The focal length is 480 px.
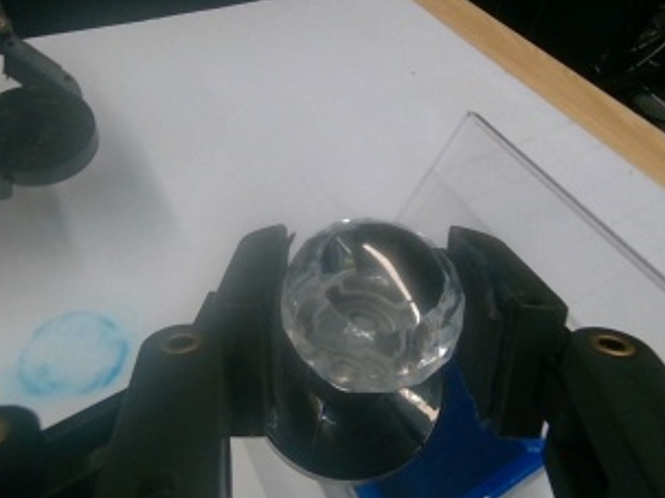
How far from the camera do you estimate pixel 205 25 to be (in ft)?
1.39

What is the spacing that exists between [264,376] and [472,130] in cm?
18.7

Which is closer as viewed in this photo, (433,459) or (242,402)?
(242,402)

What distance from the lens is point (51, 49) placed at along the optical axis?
38.0cm

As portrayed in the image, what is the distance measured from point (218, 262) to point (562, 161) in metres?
0.26

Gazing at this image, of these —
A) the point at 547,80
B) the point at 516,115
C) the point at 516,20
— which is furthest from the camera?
the point at 516,20

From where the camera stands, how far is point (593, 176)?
13.69 inches

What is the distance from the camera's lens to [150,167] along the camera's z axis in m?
0.31

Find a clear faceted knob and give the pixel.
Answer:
(369,303)

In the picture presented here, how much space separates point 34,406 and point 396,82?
1.107ft

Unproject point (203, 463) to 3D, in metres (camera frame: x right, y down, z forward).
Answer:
(-0.014, 0.023, 0.051)

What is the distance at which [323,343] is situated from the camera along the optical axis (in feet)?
0.26

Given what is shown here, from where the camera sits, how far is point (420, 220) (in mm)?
300

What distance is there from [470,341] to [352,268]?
0.03 meters

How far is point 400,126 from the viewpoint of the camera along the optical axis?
0.36 m

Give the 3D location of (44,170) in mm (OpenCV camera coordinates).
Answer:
(-127, -35, 209)

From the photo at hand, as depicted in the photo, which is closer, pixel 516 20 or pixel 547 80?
pixel 547 80

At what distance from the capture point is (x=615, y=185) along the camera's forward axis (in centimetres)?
34.4
